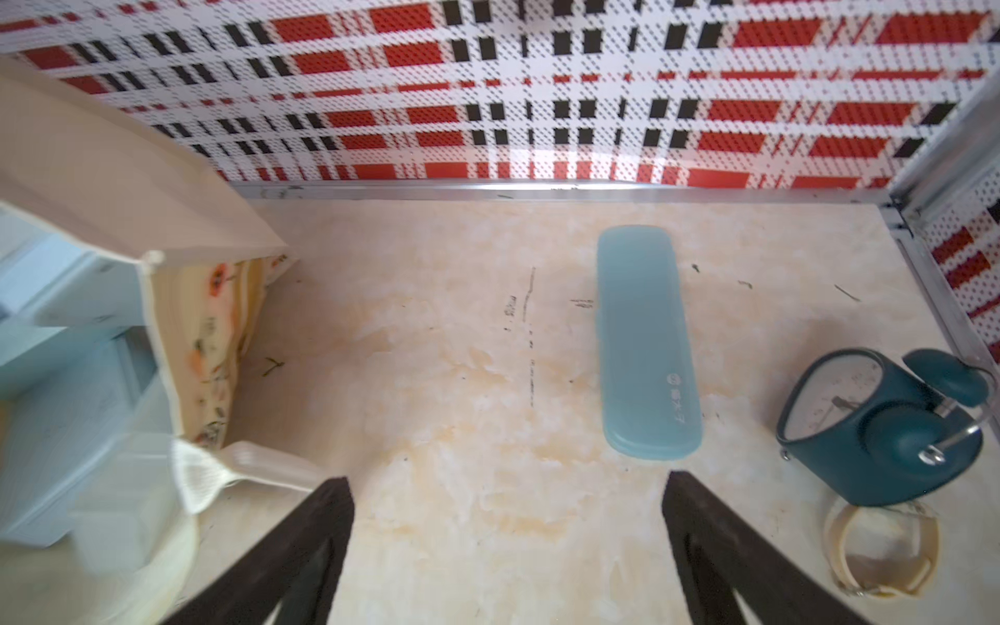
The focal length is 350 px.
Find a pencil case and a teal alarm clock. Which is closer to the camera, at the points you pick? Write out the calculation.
Pencil case: at (644, 347), depth ~ 30.9 cm
Teal alarm clock: at (887, 427), depth ~ 19.6 cm
Depths: 19.6 < 30.9
Closer: teal alarm clock
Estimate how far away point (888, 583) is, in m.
0.216
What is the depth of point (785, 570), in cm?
6.3
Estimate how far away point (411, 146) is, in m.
0.495
